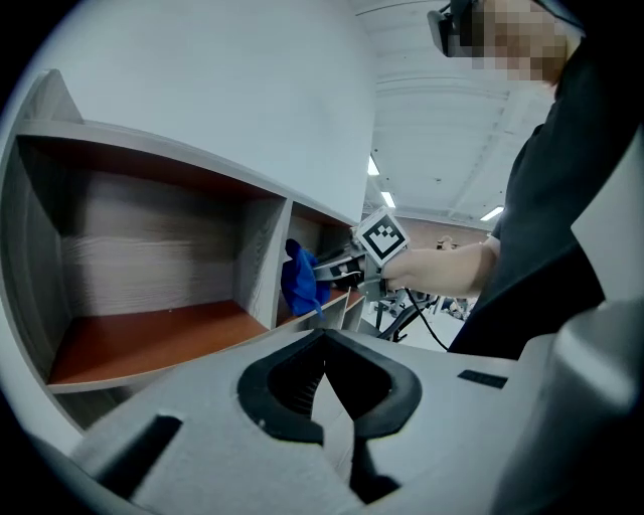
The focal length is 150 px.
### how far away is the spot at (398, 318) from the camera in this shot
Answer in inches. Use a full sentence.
The z-distance from the camera to the spot at (398, 318) is 30.7 in.

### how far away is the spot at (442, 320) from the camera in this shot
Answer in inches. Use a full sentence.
The z-distance from the camera to the spot at (442, 320) is 100.3 in.

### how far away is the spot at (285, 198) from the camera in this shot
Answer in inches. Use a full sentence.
The z-distance from the camera to the spot at (285, 198) is 7.9 in.

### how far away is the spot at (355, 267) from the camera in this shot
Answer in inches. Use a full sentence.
The z-distance from the camera to the spot at (355, 267) is 10.1 in.

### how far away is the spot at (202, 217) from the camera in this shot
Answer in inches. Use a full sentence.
The z-distance from the camera to the spot at (202, 217) is 8.6 in.

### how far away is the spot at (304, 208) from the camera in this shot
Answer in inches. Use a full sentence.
The z-distance from the camera to the spot at (304, 208) is 10.4 in.

